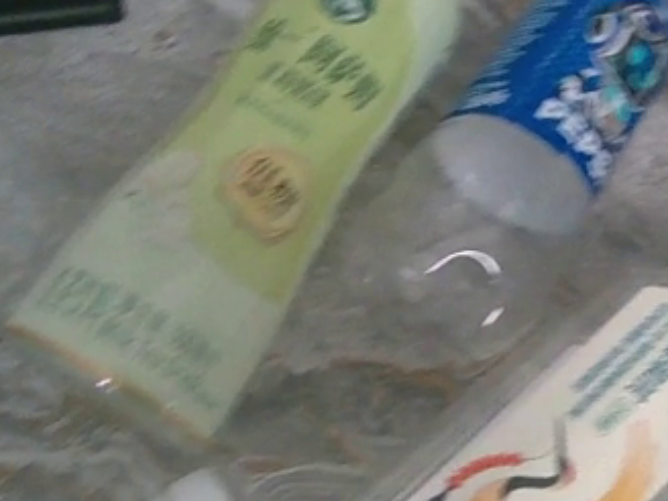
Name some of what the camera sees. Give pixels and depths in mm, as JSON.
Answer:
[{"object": "pale green bottle", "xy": [247, 184], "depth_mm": 223}, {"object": "picture-label bottle", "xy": [552, 489], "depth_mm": 195}, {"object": "blue-label bottle", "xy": [563, 82], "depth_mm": 247}]

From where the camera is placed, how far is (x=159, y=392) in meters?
0.201

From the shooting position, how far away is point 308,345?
0.886 ft

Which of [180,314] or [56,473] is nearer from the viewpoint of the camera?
[180,314]

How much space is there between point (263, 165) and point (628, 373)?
0.115m

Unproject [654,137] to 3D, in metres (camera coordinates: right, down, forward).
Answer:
(0.128, -0.045, 0.313)

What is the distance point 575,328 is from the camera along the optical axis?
222 mm

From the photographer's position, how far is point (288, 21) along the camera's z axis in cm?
24.7

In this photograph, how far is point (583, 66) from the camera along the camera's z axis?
9.85 inches

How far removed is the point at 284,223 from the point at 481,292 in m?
0.059

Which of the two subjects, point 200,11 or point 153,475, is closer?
point 153,475

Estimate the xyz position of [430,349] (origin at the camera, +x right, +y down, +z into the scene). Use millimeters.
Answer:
(34, 34, 274)

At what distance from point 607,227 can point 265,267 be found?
0.144 meters

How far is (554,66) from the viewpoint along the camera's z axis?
0.250m

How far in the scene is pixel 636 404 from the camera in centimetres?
20.6

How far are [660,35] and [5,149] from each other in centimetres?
22.7

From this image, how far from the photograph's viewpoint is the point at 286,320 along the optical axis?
0.273m

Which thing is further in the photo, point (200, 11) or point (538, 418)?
point (200, 11)
